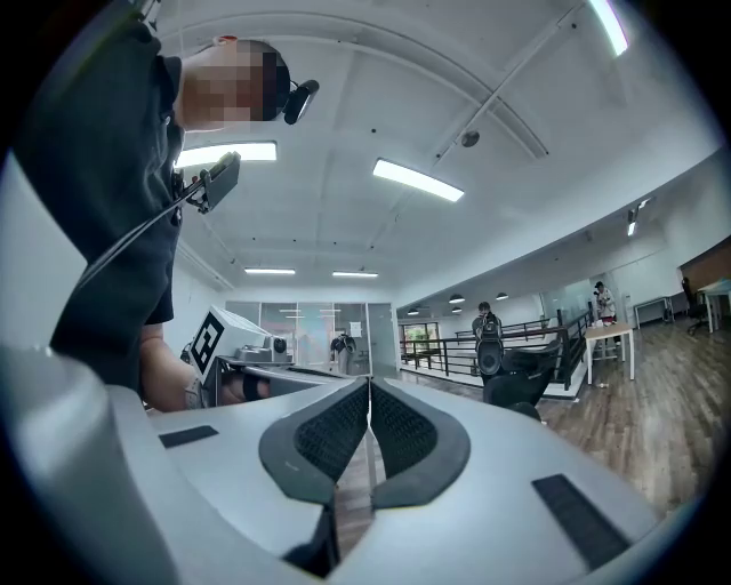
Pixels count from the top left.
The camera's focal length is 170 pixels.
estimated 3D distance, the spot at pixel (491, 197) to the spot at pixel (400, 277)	3.72 m.
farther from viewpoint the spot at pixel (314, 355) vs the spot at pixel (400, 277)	The spot at pixel (400, 277).
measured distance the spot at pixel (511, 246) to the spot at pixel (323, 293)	4.72 m.
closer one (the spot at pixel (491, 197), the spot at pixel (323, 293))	The spot at pixel (491, 197).
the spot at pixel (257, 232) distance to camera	3.47 m.
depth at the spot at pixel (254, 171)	2.08 m.
